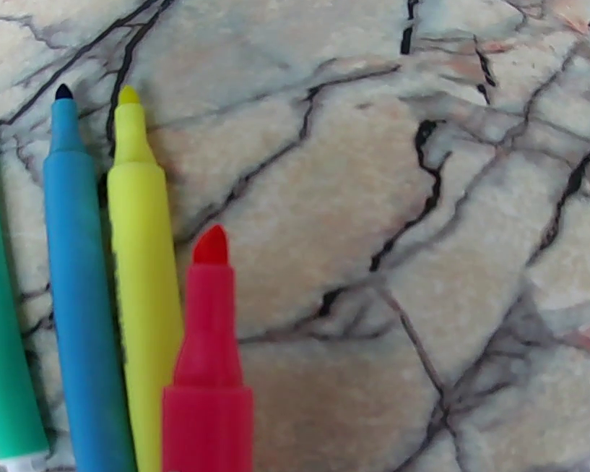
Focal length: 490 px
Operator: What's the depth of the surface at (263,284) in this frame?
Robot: 11.8 centimetres.
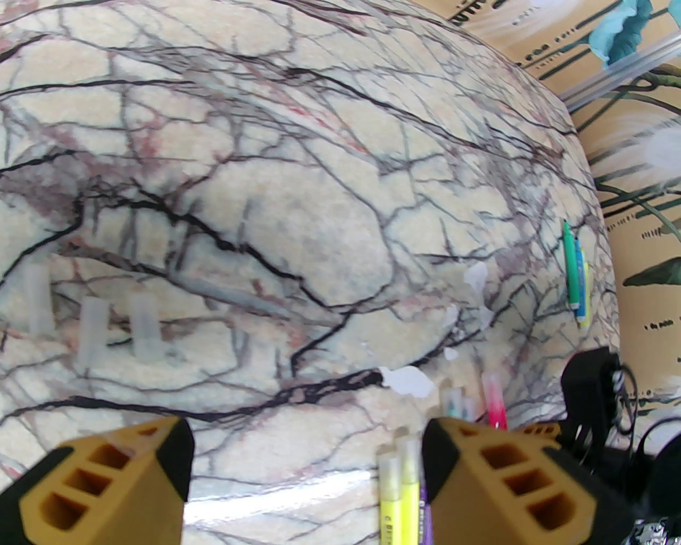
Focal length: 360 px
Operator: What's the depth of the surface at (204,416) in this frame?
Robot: 17.2 centimetres.
